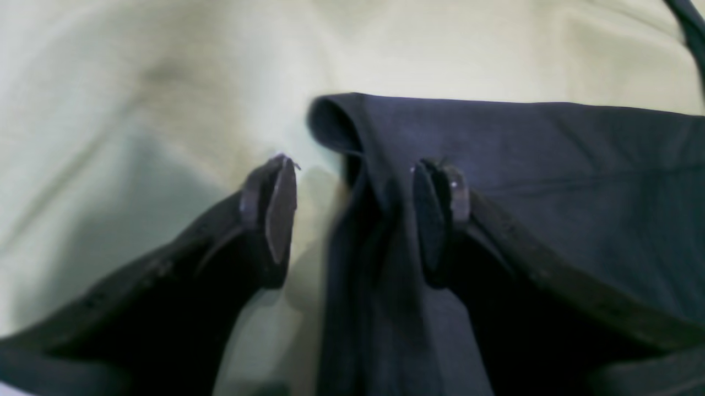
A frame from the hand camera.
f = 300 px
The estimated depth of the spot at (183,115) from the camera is 13 centimeters.
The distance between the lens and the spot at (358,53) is 15 centimeters.
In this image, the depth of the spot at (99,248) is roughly 12 centimeters.
